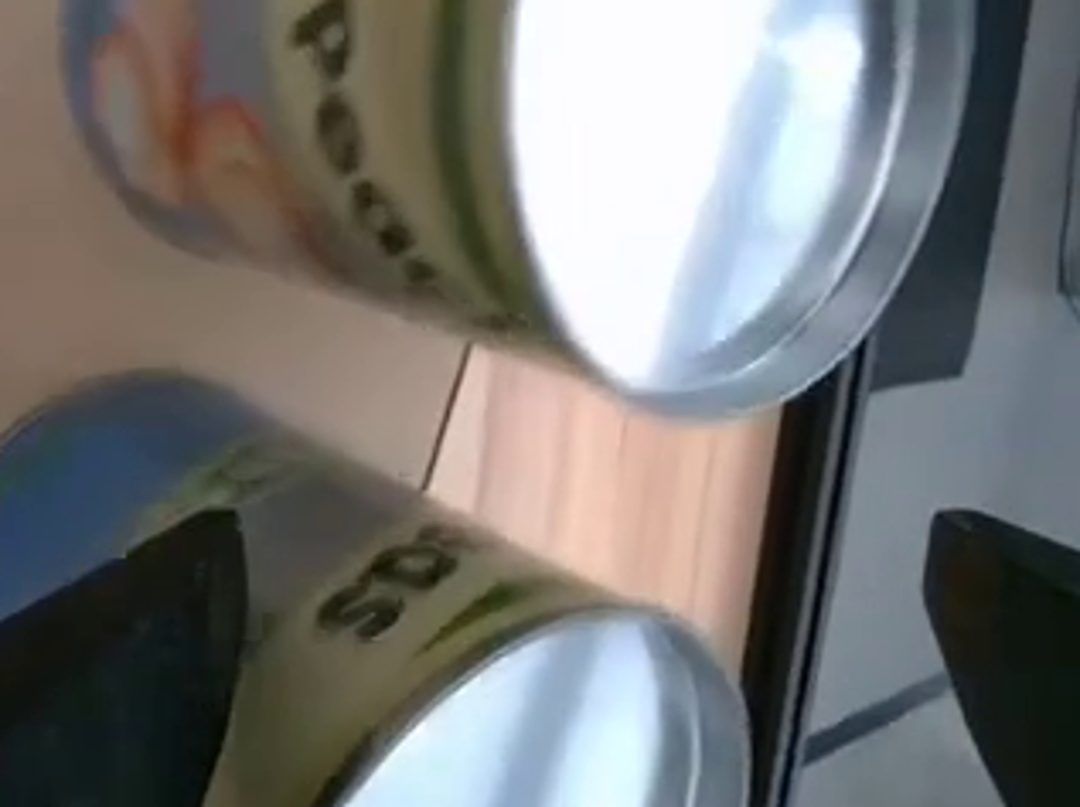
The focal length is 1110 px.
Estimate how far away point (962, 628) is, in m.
0.100
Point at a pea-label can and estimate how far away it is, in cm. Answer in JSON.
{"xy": [519, 15], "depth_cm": 9.1}
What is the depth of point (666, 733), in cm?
12.8
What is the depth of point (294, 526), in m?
0.130
